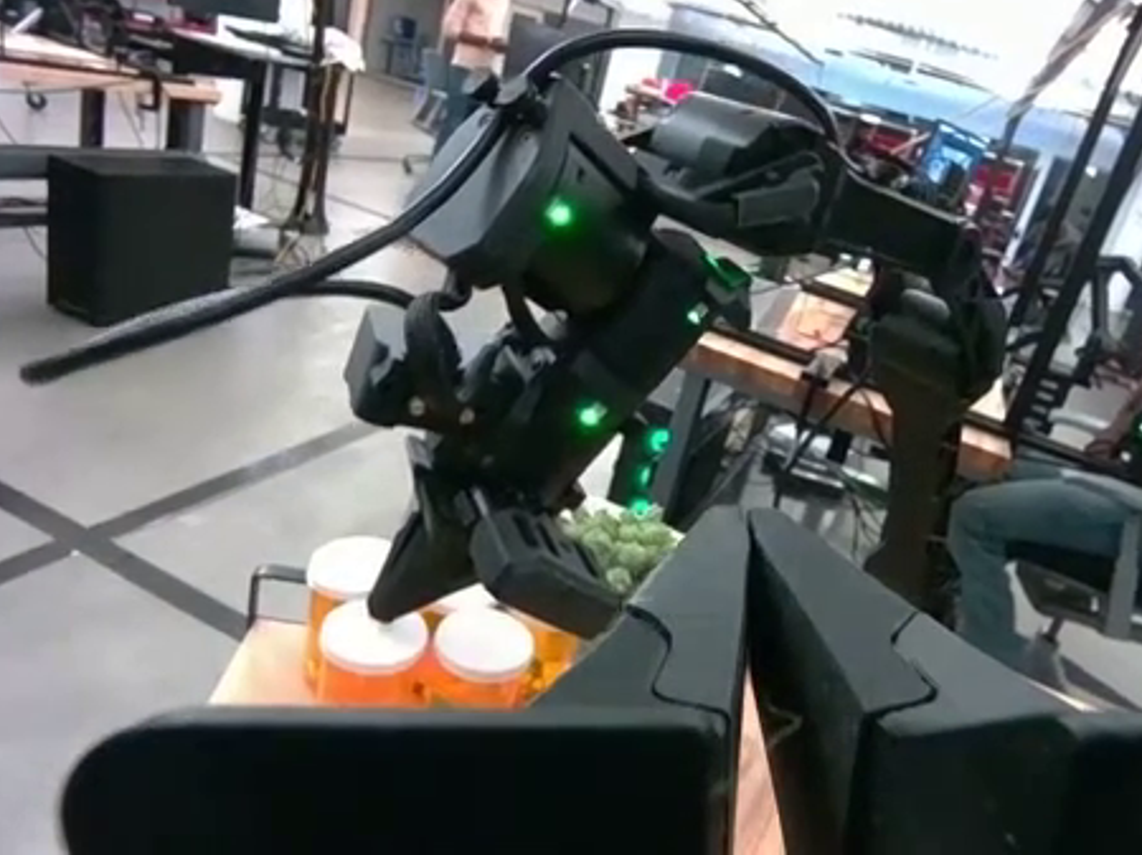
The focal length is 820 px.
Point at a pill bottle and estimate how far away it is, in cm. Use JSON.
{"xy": [369, 676], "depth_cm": 35.6}
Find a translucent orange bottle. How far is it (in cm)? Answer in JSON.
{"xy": [478, 678], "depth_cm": 36.6}
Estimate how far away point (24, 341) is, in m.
2.750
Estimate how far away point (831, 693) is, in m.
0.067
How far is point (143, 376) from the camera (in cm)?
274.3
